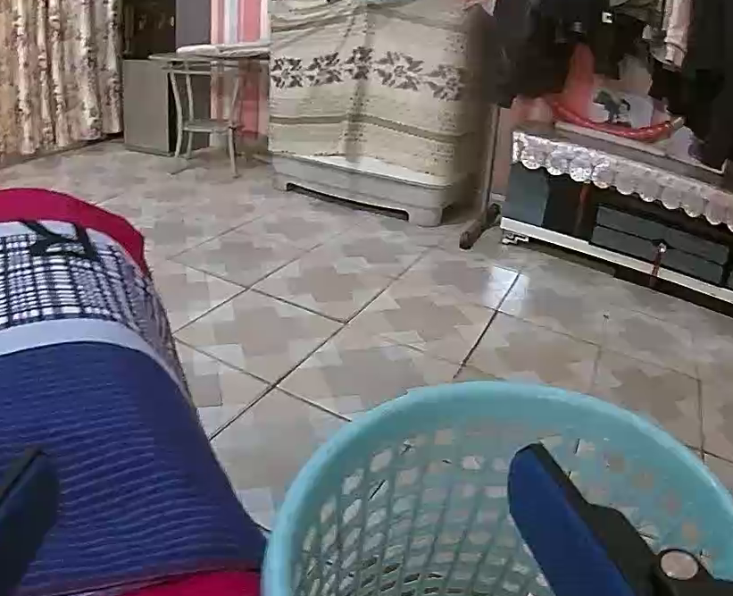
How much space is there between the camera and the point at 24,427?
0.230m

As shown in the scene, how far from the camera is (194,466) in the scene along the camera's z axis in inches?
9.80

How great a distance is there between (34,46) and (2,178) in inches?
27.08

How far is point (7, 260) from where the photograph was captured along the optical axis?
35.8cm

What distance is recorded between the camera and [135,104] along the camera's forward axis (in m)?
2.555

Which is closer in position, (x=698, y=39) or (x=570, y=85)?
(x=698, y=39)

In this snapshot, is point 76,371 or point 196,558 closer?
point 196,558

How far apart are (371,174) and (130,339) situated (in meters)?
1.684

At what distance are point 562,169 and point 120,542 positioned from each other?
1787 millimetres

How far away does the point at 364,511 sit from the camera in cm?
30.1

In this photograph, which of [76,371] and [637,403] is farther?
[637,403]

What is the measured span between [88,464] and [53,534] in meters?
0.045

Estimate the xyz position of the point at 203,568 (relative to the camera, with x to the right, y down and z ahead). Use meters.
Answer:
(-0.061, 0.107, 0.191)

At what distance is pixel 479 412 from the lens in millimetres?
317

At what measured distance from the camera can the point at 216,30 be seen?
253.0 cm

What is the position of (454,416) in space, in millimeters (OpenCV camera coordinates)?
(53, 69, 314)

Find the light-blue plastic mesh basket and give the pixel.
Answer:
(420, 417)

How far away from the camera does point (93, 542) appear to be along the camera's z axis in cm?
18.7
